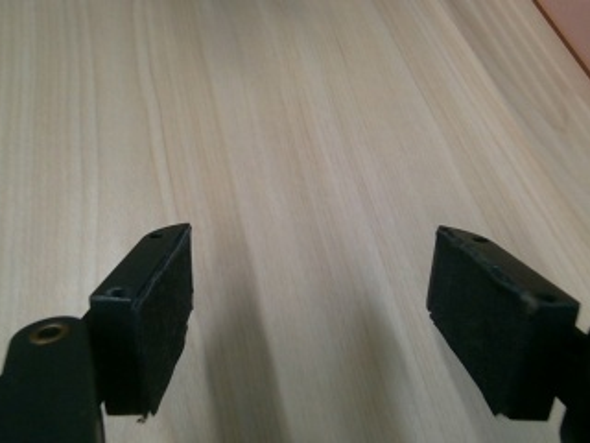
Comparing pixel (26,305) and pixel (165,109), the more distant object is pixel (165,109).
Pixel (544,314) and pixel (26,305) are 13.3 centimeters apart.
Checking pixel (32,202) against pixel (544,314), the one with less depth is pixel (544,314).
